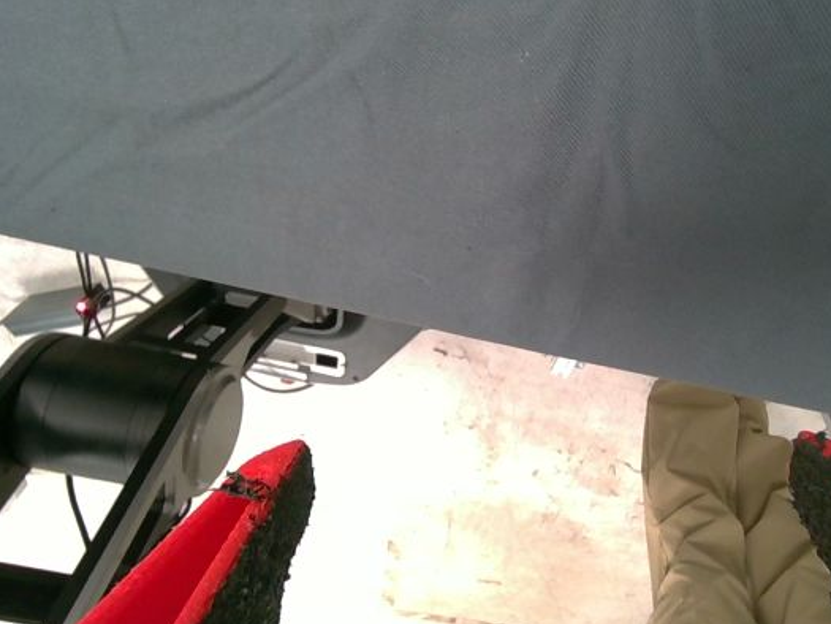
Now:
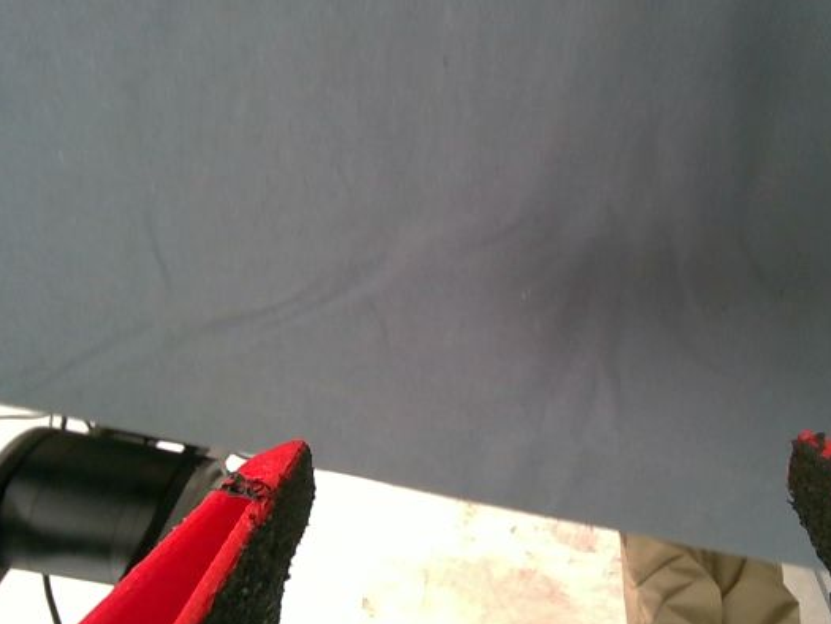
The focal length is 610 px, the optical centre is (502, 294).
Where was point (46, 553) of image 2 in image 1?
[63, 451]
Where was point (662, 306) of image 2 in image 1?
[678, 69]
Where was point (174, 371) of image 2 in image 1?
[149, 178]
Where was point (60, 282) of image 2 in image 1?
[17, 65]
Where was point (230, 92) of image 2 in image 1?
out of view
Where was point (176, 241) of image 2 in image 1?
[136, 4]
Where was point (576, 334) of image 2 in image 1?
[582, 112]
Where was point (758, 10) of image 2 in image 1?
out of view
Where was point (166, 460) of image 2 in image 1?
[178, 365]
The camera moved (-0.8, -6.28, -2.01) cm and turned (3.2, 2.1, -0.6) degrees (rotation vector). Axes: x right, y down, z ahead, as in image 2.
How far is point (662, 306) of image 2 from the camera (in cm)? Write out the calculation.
Same point in image 1: (678, 69)
Lens distortion: small
With the camera's turn undone = (678, 69) rotated by (-3.2, -2.1, 0.6) degrees = (653, 111)
Disparity in y = 111 − 306 = -195 px
Pixels from centre = 111 − 294 = -183 px
Depth = (focal length × move down − pixels from centre × move ahead) / disparity = (610 × (-6.28) − (-183) × (-2.01)) / (-195) = (-3830.8 − 367.83) / (-195) = -4198.63 / (-195) = 21.5 cm
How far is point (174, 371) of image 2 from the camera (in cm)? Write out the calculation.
Same point in image 1: (149, 178)
Lens distortion: small
With the camera's turn undone = (149, 178) rotated by (-3.2, -2.1, 0.6) degrees = (123, 207)
Disparity in y = 207 − 371 = -164 px
Pixels from centre = 207 − 294 = -87 px
Depth = (focal length × move down − pixels from centre × move ahead) / disparity = (610 × (-6.28) − (-87) × (-2.01)) / (-164) = (-3830.8 − 174.87) / (-164) = -4005.67 / (-164) = 24.4 cm
